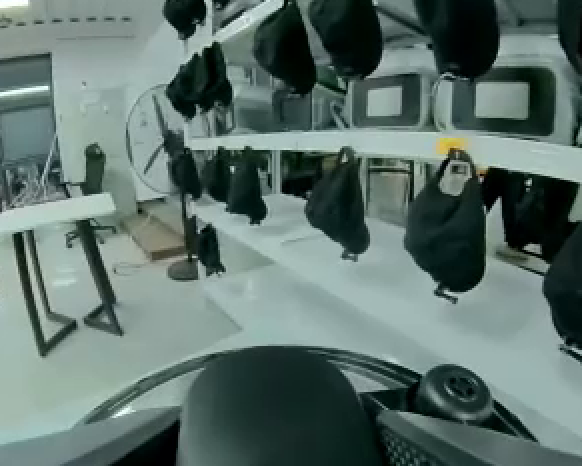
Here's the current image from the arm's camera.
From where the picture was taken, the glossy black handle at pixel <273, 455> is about 7.5cm away.
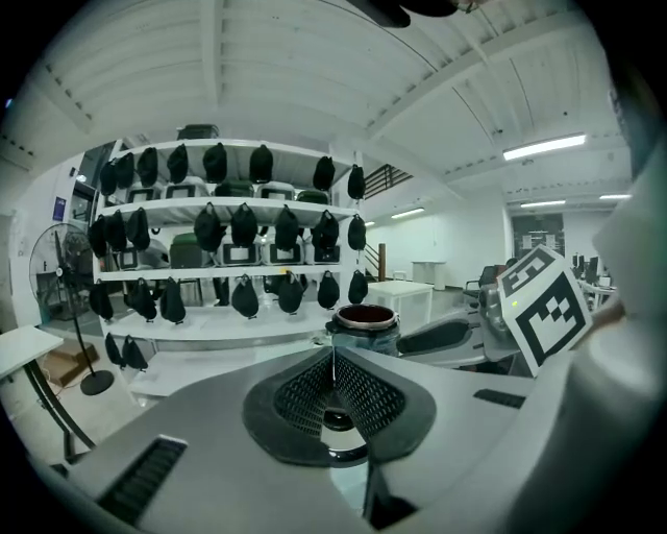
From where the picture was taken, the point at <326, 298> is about 103.7cm away.
